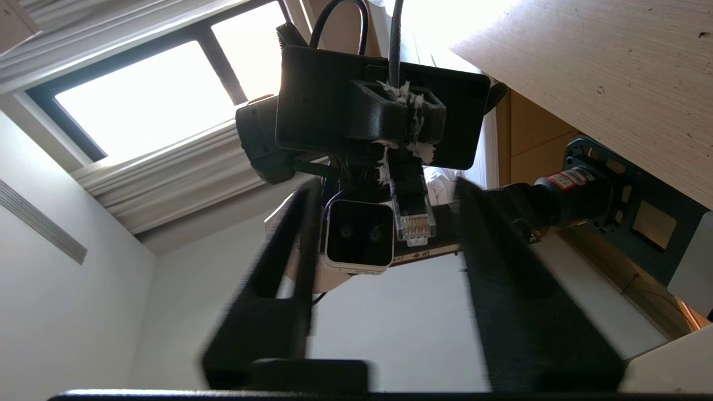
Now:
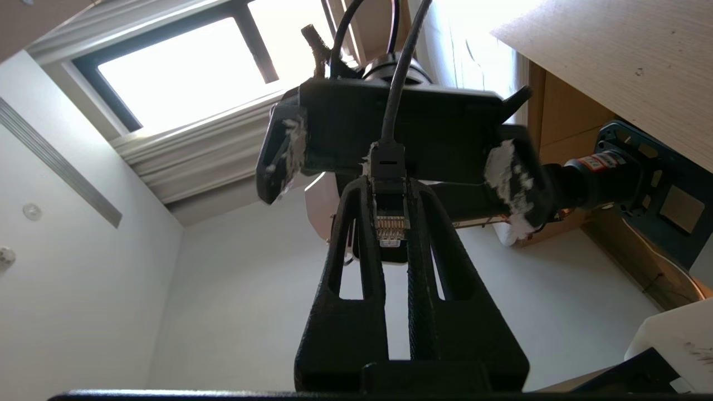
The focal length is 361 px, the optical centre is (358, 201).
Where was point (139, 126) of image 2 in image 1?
[103, 155]
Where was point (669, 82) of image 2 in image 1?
[631, 100]
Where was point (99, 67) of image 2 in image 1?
[56, 96]
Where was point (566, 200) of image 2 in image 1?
[539, 219]
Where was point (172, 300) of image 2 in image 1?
[145, 336]
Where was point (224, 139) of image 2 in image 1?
[194, 164]
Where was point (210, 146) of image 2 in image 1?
[180, 172]
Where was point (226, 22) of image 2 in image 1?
[189, 46]
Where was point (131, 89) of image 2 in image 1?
[92, 118]
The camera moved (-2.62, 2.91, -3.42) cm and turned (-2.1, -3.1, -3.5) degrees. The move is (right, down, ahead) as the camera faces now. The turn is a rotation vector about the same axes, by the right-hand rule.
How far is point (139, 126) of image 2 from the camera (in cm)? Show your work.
Match in image 1: (103, 155)
Lens distortion: small
Without the rotation = (103, 155) rotated by (2.1, 3.1, 3.5) degrees = (133, 129)
Disparity in x = 133 − 139 = -6 px, too small to triangulate
Depth ≈ 269.1 cm
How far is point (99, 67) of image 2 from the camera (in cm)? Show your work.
Match in image 1: (56, 96)
Lens distortion: small
Without the rotation = (56, 96) rotated by (2.1, 3.1, 3.5) degrees = (91, 69)
Disparity in x = 91 − 99 = -8 px, too small to triangulate
Depth ≈ 241.2 cm
